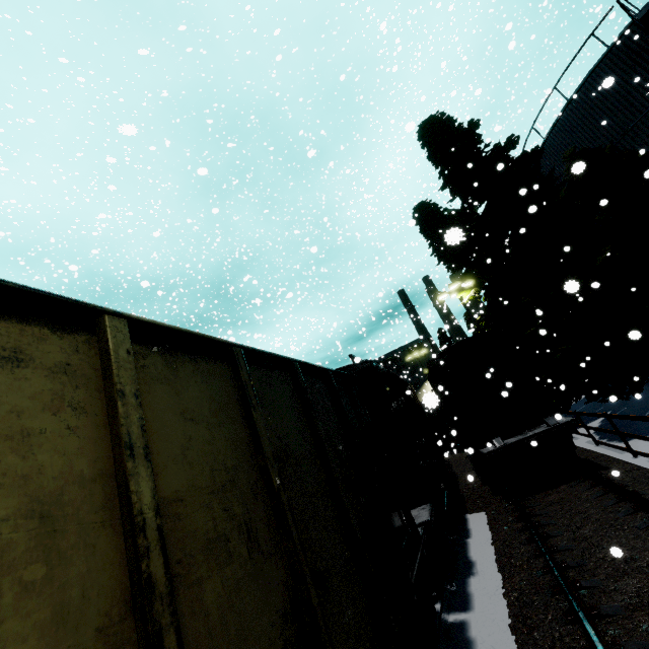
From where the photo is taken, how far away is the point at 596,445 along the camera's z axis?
39.6 ft

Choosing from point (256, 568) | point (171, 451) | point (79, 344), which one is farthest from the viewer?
point (256, 568)

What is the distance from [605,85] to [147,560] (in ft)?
20.6

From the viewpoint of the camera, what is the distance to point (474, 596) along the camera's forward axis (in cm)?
592

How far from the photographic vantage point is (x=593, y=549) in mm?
5820

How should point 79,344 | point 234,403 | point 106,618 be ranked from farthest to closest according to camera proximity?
point 234,403 → point 79,344 → point 106,618

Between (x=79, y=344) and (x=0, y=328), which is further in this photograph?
(x=79, y=344)

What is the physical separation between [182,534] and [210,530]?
0.67ft

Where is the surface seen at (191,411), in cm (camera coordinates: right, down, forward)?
(-89, 58, 216)

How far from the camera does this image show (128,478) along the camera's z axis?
59.1 inches

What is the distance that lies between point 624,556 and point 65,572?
7699 mm

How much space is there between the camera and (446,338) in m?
72.2

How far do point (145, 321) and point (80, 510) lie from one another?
1.07 meters

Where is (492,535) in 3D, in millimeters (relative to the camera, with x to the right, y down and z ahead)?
(4263, 5370, 8242)

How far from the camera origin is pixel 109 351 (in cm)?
174

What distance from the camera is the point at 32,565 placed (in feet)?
3.75

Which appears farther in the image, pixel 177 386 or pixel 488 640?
pixel 488 640

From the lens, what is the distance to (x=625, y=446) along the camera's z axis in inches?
418

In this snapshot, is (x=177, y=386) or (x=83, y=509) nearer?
(x=83, y=509)

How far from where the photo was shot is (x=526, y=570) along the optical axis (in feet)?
19.8

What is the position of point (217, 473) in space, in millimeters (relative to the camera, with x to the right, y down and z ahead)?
(-694, 964, 2105)

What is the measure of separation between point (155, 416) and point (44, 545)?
2.47 feet

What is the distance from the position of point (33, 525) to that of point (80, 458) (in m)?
0.28
